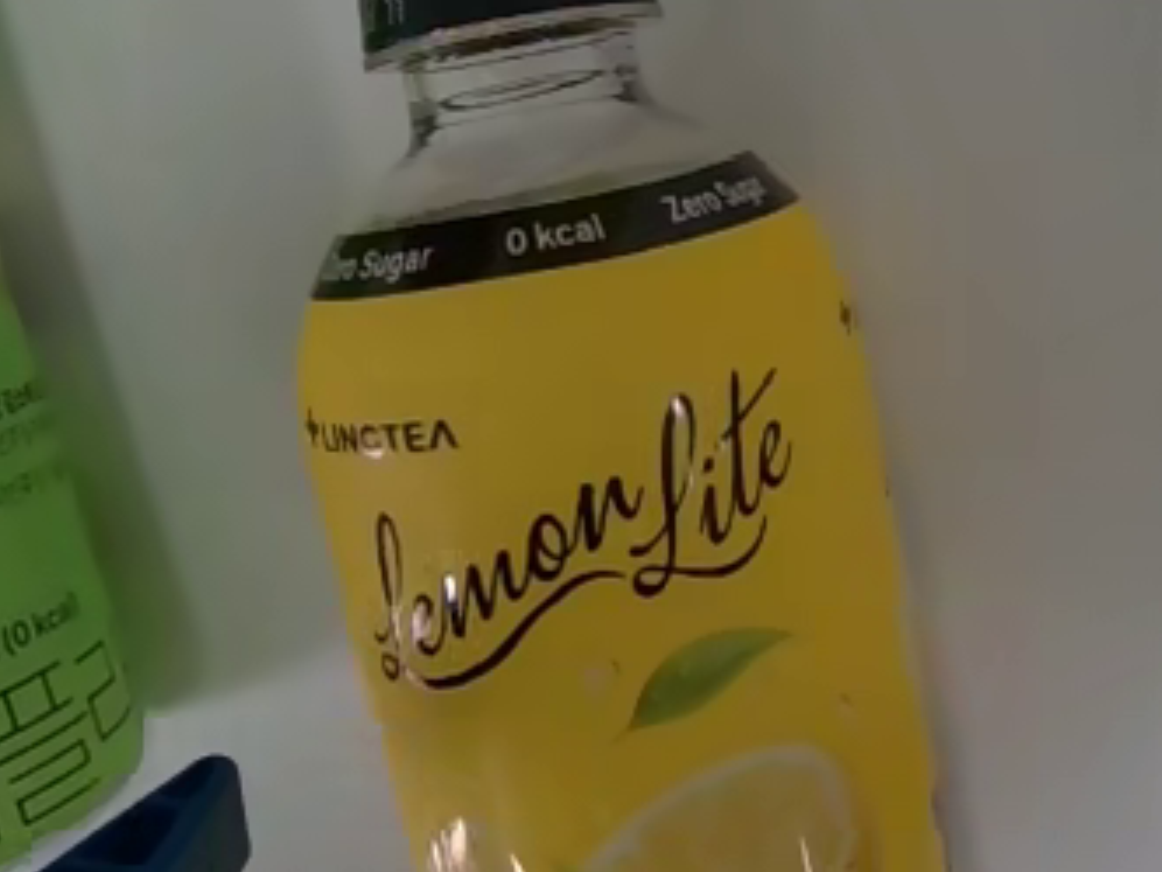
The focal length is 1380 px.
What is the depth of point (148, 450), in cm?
21.6
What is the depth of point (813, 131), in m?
0.178
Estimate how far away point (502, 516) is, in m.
0.130
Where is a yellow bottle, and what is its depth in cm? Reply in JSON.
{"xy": [600, 471], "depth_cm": 12.9}
